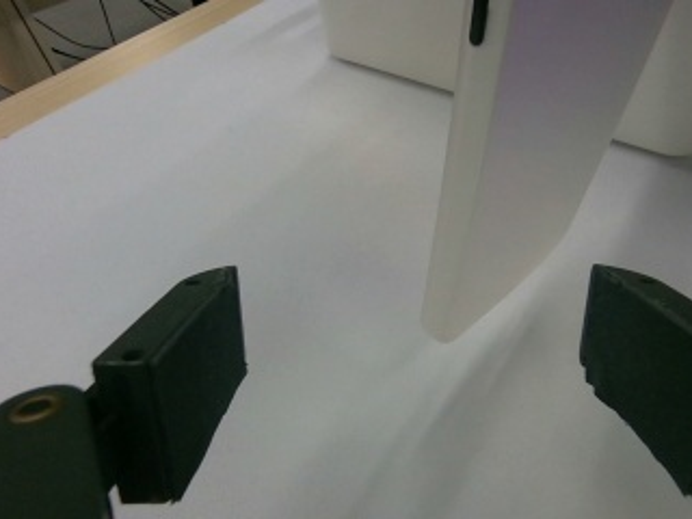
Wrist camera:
If I'm looking through this camera, how far away is the spot at pixel (234,124)?
316 mm

If I'm looking through this camera, how far away is the spot at pixel (321,273)?
226 mm

If I'm looking through this camera, how far away is the spot at pixel (204,63)?
374 mm

If I'm looking through this camera, how far away is the spot at pixel (623,433)?
165 mm

If I'm looking through this camera, how far away is the spot at pixel (1,61)?
1575 mm

If I'm looking through this camera, how far away is the spot at pixel (355,407)?
181 mm

Say the depth of the spot at pixel (130,100).
345 mm

How far from the spot at pixel (204,63) is the spot at pixel (234,124)?
94 mm

